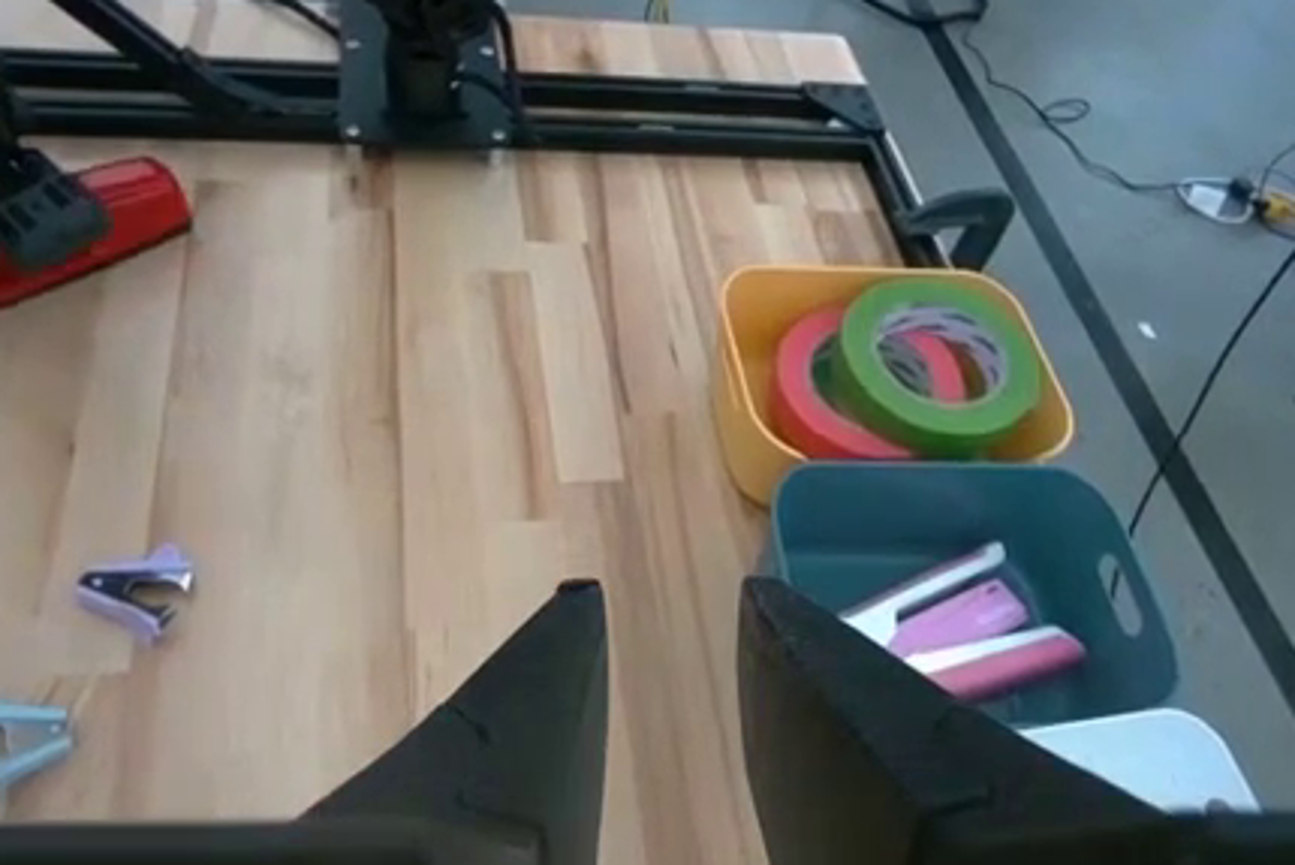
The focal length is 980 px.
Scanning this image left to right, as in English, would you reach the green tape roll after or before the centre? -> after
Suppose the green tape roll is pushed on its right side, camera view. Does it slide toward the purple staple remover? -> yes
